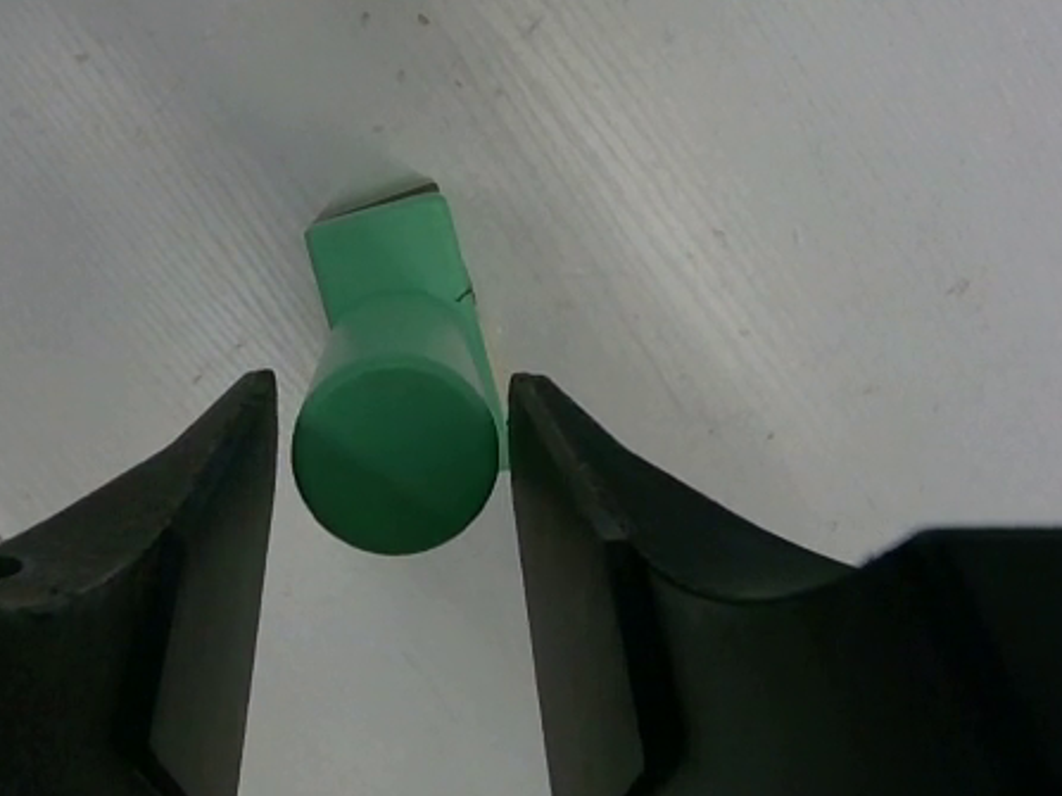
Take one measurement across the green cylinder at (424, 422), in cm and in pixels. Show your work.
True size: about 2.7 cm
Edge pixels: (298, 422), (495, 422)
Size in the image = 495 - 298 = 197 px
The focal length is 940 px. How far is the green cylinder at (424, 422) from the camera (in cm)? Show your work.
Depth = focal length * true size / size in the image = 940 * 2.7 / 197 = 12.9 cm
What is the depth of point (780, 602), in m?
0.043
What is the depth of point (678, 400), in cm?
26.6
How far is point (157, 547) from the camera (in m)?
0.080
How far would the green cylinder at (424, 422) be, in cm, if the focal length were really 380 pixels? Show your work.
Depth = focal length * true size / size in the image = 380 * 2.7 / 197 = 5.2 cm
